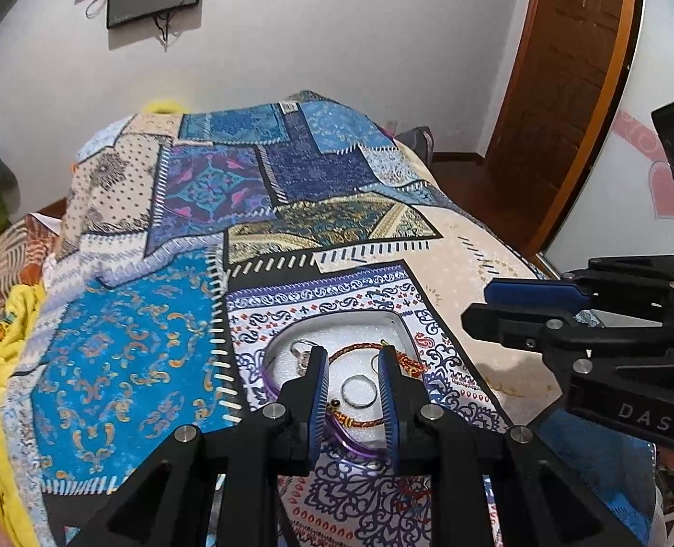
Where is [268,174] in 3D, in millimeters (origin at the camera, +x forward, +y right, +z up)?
(493, -122, 175)

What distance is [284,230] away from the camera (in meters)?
0.307

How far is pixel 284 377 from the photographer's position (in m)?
0.156

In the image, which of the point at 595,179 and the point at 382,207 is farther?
the point at 595,179

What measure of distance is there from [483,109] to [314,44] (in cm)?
130.9

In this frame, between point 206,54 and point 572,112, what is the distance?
1901mm

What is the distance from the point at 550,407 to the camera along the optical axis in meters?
0.173

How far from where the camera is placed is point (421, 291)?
261mm

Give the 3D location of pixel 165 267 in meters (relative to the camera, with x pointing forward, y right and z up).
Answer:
(0.301, -0.200, 0.008)

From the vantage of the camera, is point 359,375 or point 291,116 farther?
point 291,116

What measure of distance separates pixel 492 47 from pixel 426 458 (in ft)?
7.160

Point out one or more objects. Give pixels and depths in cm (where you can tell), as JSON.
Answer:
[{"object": "wooden door", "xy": [570, 93], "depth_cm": 104.0}, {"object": "silver ring", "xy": [359, 391]}, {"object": "patchwork bedspread", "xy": [307, 203], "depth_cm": 43.0}]

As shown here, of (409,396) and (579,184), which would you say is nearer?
(409,396)

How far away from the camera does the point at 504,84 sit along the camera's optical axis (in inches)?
58.03

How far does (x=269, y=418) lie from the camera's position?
0.074 meters

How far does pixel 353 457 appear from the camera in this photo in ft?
0.495

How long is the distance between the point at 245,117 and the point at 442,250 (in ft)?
2.018

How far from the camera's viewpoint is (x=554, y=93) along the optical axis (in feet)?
3.751
